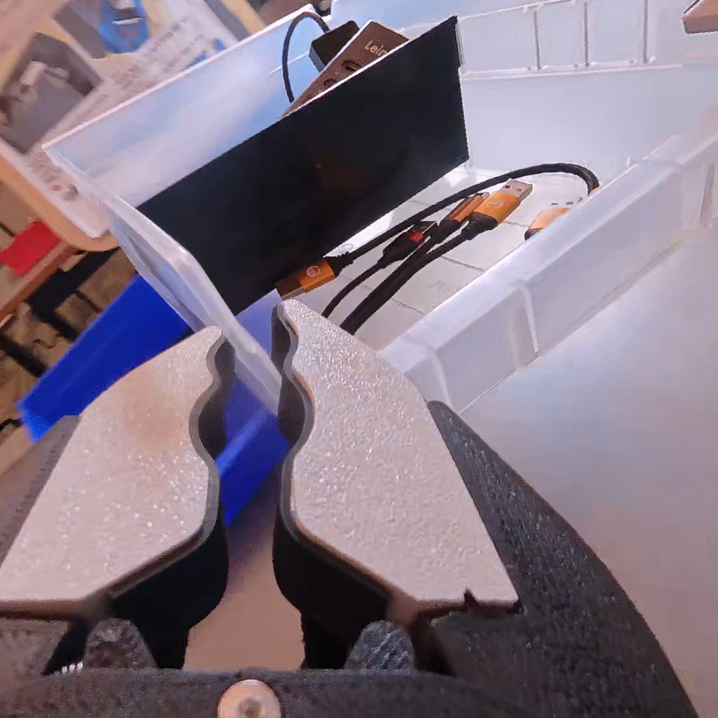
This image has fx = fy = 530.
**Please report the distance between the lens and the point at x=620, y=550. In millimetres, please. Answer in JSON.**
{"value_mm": 274}

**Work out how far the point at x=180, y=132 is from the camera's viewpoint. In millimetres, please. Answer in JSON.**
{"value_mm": 320}

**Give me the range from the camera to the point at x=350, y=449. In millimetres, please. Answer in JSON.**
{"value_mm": 88}

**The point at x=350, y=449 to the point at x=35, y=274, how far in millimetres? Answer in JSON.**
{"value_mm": 1835}

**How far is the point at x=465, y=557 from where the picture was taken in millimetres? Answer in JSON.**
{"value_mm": 74}

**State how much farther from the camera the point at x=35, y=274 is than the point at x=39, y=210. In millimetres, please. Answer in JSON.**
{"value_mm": 1053}

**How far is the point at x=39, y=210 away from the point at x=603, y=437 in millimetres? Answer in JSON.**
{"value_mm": 532}

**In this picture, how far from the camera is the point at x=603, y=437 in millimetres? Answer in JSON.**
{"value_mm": 314}

